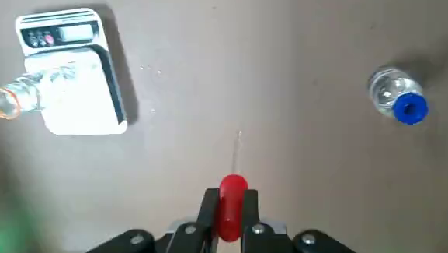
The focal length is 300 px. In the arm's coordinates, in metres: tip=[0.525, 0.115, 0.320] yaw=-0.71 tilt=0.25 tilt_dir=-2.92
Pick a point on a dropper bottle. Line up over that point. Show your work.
Dropper bottle: at (398, 96)
Going straight down, the gripper lands at: (232, 203)
Gap right in the image ≈ 0.148 m
Gap up in the image ≈ -0.007 m, ignoring height (the point only appears above the landing spot because of the viewpoint)
Image right, in the arm's axes = (cos(yaw), sin(yaw)) = (cos(-0.71), sin(-0.71)) = (0.758, -0.652)
Image up, in the arm's axes = (-sin(yaw), cos(yaw)) = (0.652, 0.758)
Move = gap right × image right + gap up × image up = 0.148 × (0.758, -0.652) + (-0.007) × (0.652, 0.758) = (0.108, -0.102) m
New position = tip + move = (0.525, 0.115) + (0.108, -0.102) = (0.633, 0.013) m
Distance to move = √(0.108² + (-0.102)²) = 0.149 m
Lined up before the move (within 0.02 m)? 0.149 ≥ 0.02, so no
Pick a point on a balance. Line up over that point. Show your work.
Balance: at (74, 69)
Going straight down, the gripper lands at: (232, 203)
Gap right in the image ≈ -0.311 m
Gap up in the image ≈ 0.000 m
Image right, in the arm's axes = (cos(yaw), sin(yaw)) = (cos(-0.71), sin(-0.71)) = (0.758, -0.652)
Image up, in the arm's axes = (-sin(yaw), cos(yaw)) = (0.652, 0.758)
Move = gap right × image right + gap up × image up = -0.311 × (0.758, -0.652) + 0.000 × (0.652, 0.758) = (-0.236, 0.203) m
New position = tip + move = (0.525, 0.115) + (-0.236, 0.203) = (0.289, 0.318) m
Distance to move = √((-0.236)² + 0.203²) = 0.311 m
Lined up before the move (within 0.02 m)? 0.311 ≥ 0.02, so no
